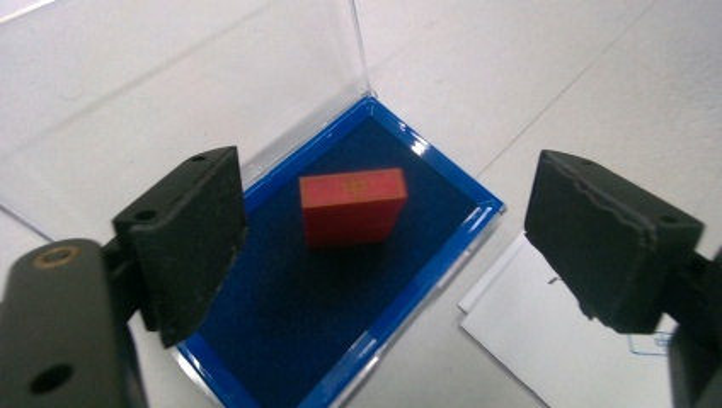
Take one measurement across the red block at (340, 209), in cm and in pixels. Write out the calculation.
Actual size ≈ 3.2 cm
Endpoints: (301, 213), (404, 203)
Apparent size = sqrt((404 - 301)^2 + (213 - 203)^2) = 103 px
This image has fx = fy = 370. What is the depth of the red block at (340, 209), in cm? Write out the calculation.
Depth = focal length * actual size / apparent size = 370 * 3.2 / 103 = 11.5 cm
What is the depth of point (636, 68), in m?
0.229
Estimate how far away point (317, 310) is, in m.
0.139
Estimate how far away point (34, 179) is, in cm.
16.5
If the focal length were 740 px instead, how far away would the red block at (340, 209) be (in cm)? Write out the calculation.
Depth = focal length * actual size / apparent size = 740 * 3.2 / 103 = 23.0 cm
